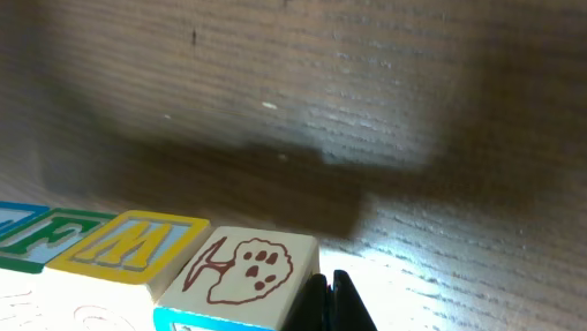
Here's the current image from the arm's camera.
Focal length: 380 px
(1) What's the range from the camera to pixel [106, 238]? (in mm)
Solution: Approx. 109mm.
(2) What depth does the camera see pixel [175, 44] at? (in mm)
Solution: Approx. 138mm.
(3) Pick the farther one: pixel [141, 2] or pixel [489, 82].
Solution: Pixel [141, 2].
